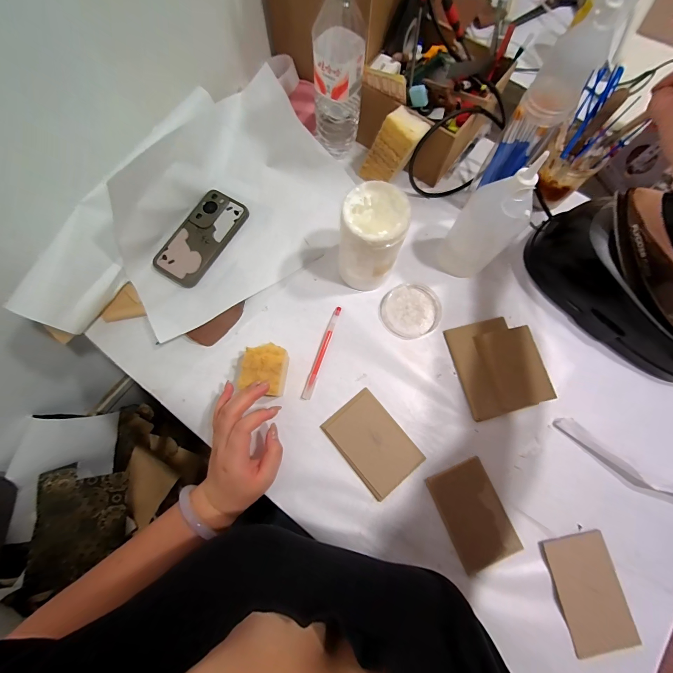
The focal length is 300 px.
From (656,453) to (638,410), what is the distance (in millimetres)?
56

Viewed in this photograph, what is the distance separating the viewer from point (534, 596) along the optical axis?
36.8 cm

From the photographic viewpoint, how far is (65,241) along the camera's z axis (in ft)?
1.25

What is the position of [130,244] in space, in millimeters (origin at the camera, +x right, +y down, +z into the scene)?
(-288, -130, 418)

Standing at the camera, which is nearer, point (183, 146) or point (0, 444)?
point (183, 146)

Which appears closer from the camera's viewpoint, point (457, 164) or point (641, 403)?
point (641, 403)

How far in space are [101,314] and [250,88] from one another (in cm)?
42.8

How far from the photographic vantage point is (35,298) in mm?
366

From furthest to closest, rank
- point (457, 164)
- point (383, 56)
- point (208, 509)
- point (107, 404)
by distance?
point (107, 404) > point (457, 164) > point (383, 56) > point (208, 509)

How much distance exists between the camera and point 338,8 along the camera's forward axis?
1.144 ft

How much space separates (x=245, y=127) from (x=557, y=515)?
73.6cm

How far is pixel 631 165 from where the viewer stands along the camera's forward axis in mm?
481

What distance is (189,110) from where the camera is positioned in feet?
1.45

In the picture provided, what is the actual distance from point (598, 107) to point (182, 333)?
66.8 centimetres

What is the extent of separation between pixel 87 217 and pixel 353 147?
419 millimetres

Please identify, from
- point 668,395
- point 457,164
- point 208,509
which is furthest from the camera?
point 457,164

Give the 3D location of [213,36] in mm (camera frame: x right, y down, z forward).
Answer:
(-189, -462, 458)

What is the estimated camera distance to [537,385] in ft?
1.33

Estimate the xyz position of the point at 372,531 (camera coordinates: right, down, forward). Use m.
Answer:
(0.046, 0.250, 0.382)

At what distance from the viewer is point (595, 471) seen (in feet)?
1.32

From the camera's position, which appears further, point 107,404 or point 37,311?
point 107,404

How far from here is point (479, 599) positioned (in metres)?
0.37

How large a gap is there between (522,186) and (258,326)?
14.75 inches
